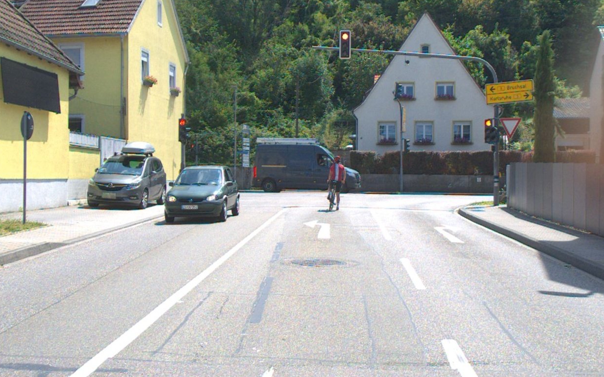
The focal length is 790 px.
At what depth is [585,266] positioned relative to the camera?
12587mm

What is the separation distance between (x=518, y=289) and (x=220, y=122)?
48.2m

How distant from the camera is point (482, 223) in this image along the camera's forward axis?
21475 mm

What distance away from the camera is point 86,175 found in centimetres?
2638

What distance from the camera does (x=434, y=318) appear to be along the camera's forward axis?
8254 mm

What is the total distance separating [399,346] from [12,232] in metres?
11.5

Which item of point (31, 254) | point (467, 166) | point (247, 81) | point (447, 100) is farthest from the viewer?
point (247, 81)

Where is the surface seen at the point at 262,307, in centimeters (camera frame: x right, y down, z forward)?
(-44, 124, 865)

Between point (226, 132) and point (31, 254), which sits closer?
point (31, 254)

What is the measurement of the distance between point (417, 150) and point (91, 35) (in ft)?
83.6

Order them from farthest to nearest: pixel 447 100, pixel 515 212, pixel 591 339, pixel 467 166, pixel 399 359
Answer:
pixel 447 100, pixel 467 166, pixel 515 212, pixel 591 339, pixel 399 359

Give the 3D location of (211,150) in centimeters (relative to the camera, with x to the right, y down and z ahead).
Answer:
(-626, -249, 5427)

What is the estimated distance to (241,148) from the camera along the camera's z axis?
55.1 m

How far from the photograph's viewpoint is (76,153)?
83.6 feet

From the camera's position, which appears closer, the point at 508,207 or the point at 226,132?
the point at 508,207

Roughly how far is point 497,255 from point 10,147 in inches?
526

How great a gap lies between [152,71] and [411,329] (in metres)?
27.6

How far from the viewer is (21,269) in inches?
453

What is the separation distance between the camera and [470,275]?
1138 centimetres

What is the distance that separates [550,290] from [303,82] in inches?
2576

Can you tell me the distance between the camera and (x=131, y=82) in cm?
3072

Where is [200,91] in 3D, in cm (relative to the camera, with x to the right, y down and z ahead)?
(-754, -692, 5862)

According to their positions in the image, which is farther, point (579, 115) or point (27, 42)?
point (579, 115)
